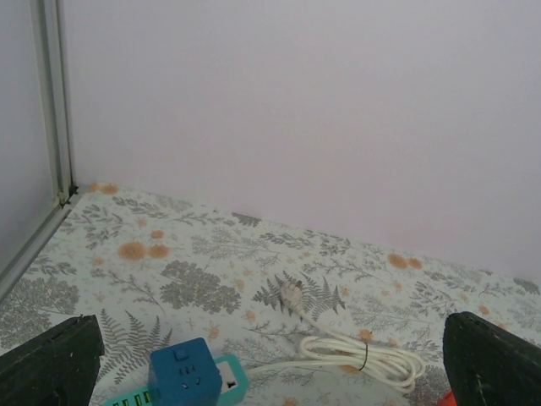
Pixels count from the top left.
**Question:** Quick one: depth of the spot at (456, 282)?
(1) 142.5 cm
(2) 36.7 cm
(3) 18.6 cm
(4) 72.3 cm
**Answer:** (4) 72.3 cm

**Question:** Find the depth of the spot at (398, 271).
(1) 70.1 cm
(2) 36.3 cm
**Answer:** (1) 70.1 cm

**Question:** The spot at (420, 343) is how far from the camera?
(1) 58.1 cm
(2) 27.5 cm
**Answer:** (1) 58.1 cm

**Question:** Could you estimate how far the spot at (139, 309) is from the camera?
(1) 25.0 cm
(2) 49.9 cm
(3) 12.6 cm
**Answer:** (2) 49.9 cm

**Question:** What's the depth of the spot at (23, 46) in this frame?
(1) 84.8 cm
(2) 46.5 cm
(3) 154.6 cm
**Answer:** (2) 46.5 cm

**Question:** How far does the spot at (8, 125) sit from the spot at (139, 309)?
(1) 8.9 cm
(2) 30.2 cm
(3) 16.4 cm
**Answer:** (2) 30.2 cm

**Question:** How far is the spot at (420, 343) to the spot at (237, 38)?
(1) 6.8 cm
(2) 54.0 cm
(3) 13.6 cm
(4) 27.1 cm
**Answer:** (2) 54.0 cm

